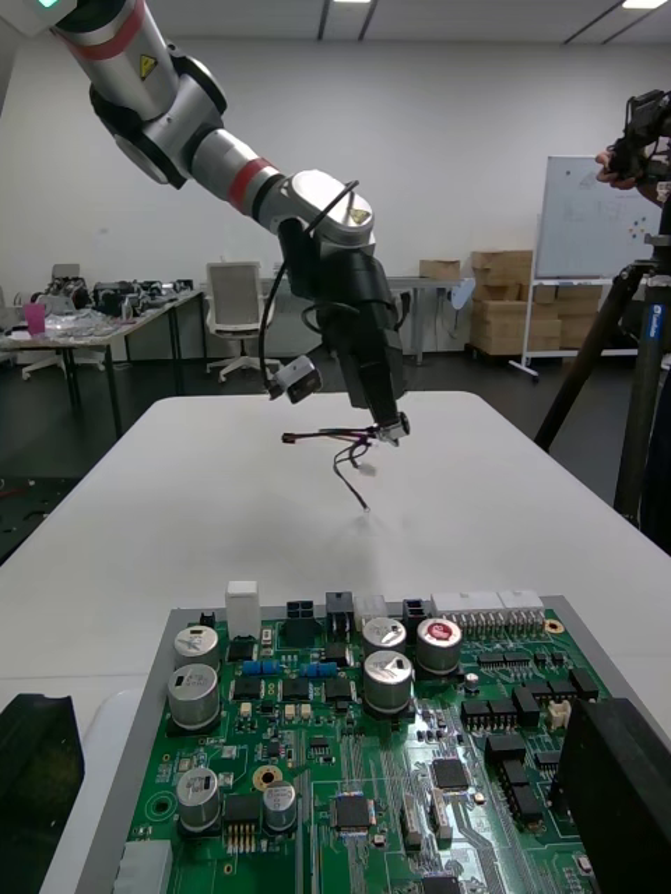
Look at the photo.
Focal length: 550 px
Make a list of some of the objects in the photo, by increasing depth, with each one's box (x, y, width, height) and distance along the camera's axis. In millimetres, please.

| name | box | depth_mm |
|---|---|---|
| green circuit board | [127, 610, 481, 284] | 165 |
| black tripod | [535, 201, 136, 324] | 954 |
| pink cup | [24, 303, 22, 34] | 2374 |
| whiteboard | [535, 156, 126, 123] | 4110 |
| office chair | [207, 263, 57, 120] | 4225 |
| office chair | [21, 264, 84, 117] | 4774 |
| cardboard box | [419, 260, 42, 21] | 4811 |
| cardboard box | [561, 314, 35, 35] | 4830 |
| cardboard box | [471, 251, 62, 35] | 4848 |
| cardboard box | [472, 282, 51, 20] | 4967 |

